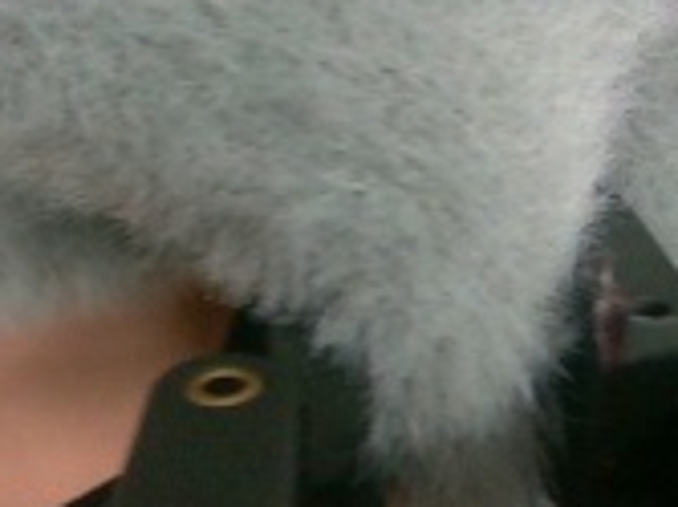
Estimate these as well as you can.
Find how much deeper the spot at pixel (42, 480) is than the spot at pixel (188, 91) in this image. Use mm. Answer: From the camera, the spot at pixel (42, 480) is more distant than the spot at pixel (188, 91) by 51 millimetres.
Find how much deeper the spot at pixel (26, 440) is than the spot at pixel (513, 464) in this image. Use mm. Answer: From the camera, the spot at pixel (26, 440) is more distant than the spot at pixel (513, 464) by 49 millimetres.
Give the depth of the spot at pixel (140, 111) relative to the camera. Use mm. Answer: The spot at pixel (140, 111) sits 81 millimetres from the camera.
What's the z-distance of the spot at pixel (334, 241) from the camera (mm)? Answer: The spot at pixel (334, 241) appears at a camera distance of 79 millimetres.
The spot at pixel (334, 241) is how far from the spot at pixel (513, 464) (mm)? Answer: A straight line from the spot at pixel (513, 464) to the spot at pixel (334, 241) would be 27 millimetres long.
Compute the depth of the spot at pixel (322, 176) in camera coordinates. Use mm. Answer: The depth at the spot at pixel (322, 176) is 80 millimetres.
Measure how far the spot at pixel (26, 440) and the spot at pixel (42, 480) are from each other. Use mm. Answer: The estimated distance from the spot at pixel (42, 480) to the spot at pixel (26, 440) is 6 millimetres.
